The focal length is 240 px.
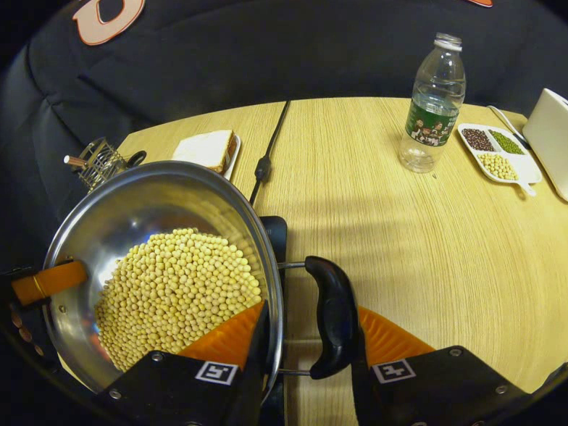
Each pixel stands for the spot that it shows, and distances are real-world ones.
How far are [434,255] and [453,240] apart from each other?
38mm

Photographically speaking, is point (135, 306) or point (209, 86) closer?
point (135, 306)

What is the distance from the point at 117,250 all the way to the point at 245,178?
0.22 metres

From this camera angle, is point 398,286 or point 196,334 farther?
point 398,286

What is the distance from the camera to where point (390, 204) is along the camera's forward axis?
0.27m

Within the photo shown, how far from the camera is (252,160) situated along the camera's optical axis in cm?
36.8

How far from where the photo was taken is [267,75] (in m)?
0.51

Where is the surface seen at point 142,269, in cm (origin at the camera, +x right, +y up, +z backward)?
(-15.8, -7.2, -21.7)

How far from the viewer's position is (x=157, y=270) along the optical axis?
0.21 meters

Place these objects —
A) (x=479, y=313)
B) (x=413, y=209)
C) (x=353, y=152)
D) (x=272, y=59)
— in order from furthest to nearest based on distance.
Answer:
(x=272, y=59)
(x=353, y=152)
(x=413, y=209)
(x=479, y=313)

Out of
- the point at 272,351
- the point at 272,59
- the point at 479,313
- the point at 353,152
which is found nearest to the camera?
the point at 272,351

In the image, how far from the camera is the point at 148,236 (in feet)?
0.78

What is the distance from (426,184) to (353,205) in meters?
0.12

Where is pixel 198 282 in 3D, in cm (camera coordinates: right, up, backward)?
(-8.2, -7.5, -20.2)

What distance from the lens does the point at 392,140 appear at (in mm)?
346

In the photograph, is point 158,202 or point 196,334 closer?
point 196,334

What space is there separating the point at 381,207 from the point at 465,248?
127 mm

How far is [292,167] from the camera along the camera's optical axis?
0.34 metres

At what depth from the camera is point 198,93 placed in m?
0.56

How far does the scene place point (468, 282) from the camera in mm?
193

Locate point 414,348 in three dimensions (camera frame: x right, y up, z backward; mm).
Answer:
(59, -73, -78)

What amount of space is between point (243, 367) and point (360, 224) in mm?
228

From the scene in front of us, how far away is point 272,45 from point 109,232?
556mm
